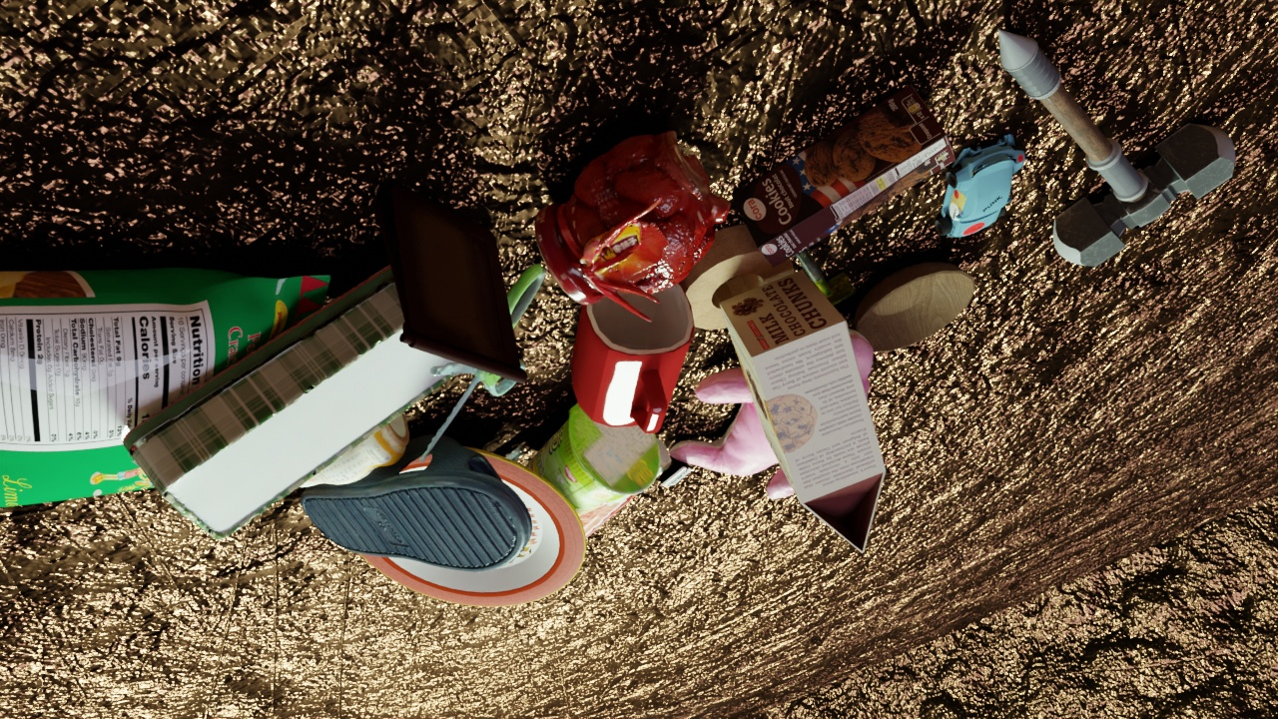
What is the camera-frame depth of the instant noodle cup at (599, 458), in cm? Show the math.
Edge pixels: (562, 425), (647, 488)
Real size parallel to the image plane ≈ 9.8 cm
Size in pixels = √((647 − 562)² + (488 − 425)²) = 106 px
Focal length ≈ 920 px
Depth = focal length × real size ÷ size in pixels = 920 × 9.8 ÷ 106 = 85.1 cm
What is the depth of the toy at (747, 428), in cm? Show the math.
Edge pixels: (671, 456), (871, 346)
Real size parallel to the image plane ≈ 21.7 cm
Size in pixels = √((871 − 671)² + (456 − 346)²) = 228 px
Depth = focal length × real size ÷ size in pixels = 920 × 21.7 ÷ 228 = 87.6 cm
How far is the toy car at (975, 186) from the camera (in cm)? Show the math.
Edge pixels: (1005, 135), (963, 237)
Real size parallel to the image plane ≈ 8.8 cm
Size in pixels = √((1005 − 963)² + (237 − 135)²) = 110 px
Depth = focal length × real size ÷ size in pixels = 920 × 8.8 ÷ 110 = 73.6 cm
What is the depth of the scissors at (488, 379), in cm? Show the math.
Edge pixels: (532, 265), (428, 455)
Real size parallel to the image plane ≈ 15.7 cm
Size in pixels = √((532 − 428)² + (455 − 265)²) = 217 px
Depth = focal length × real size ÷ size in pixels = 920 × 15.7 ÷ 217 = 66.6 cm
